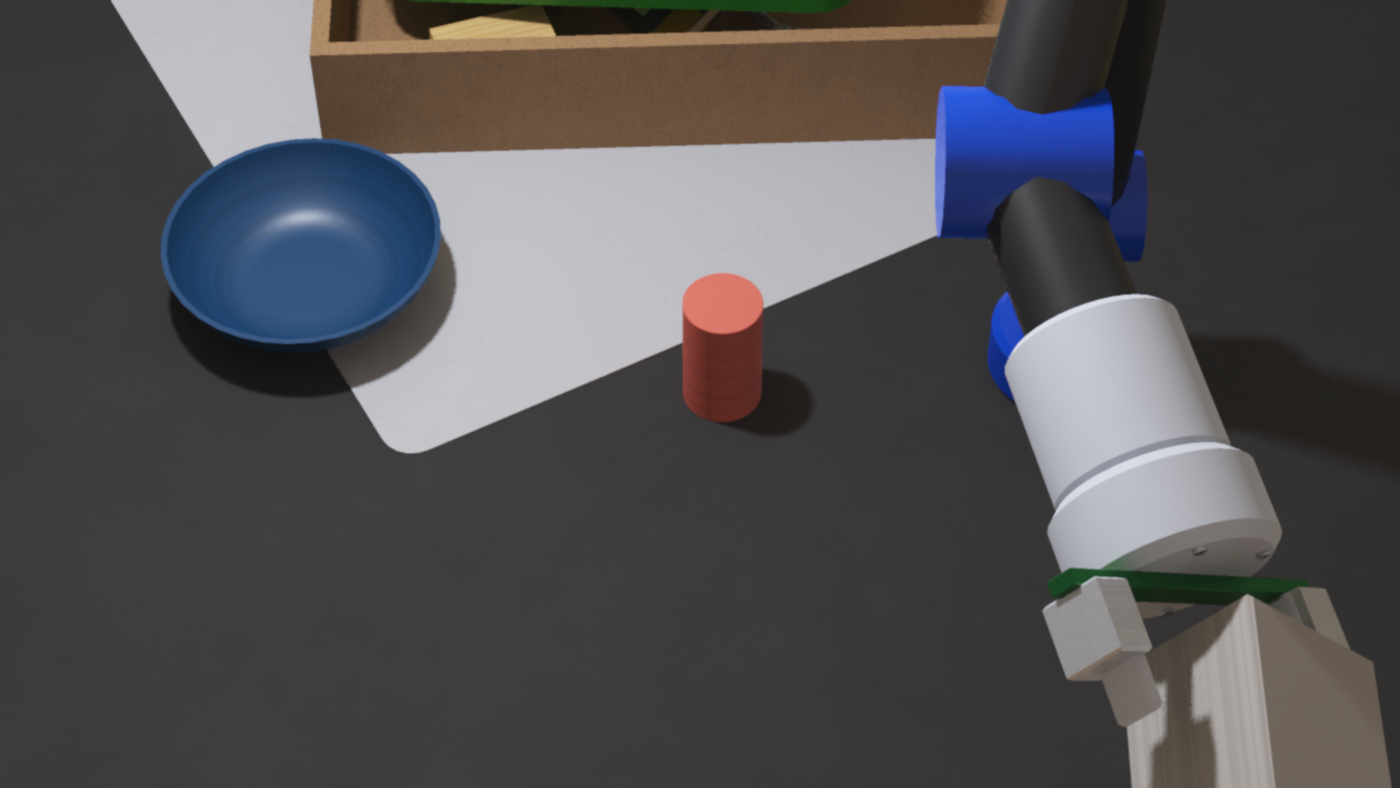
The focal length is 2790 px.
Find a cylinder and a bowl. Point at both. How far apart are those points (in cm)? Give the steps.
Cylinder: pixel (722, 347), depth ≈ 136.0 cm
Bowl: pixel (301, 244), depth ≈ 147.5 cm
Offset in the image plane ≈ 22.9 cm
Depth offset = 147.5 - 136.0 = 11.5 cm
Total distance = √(offset in the image plane² + depth offset²) = √(22.9² + 11.5²) = 25.6 cm
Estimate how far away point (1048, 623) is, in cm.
87.7
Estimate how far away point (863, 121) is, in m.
1.518
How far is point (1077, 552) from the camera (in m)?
0.905
